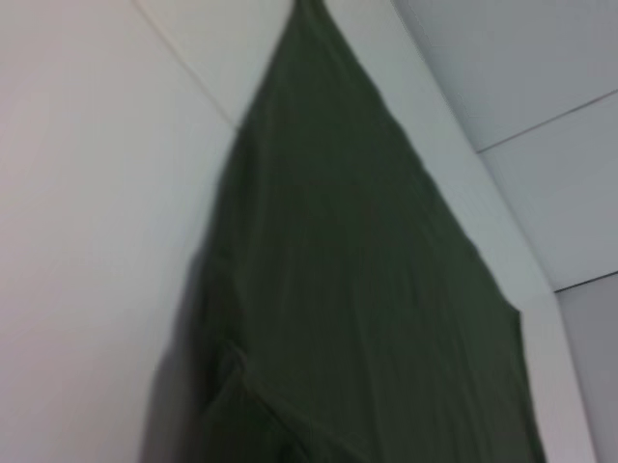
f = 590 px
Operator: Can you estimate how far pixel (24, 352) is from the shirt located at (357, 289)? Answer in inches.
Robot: 9.3
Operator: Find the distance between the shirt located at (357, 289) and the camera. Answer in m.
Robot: 0.378
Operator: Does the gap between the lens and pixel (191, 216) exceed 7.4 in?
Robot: Yes
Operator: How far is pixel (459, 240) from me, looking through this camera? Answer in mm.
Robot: 643
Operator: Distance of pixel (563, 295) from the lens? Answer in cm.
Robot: 109.7
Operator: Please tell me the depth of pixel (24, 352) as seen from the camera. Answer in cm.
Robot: 17.1
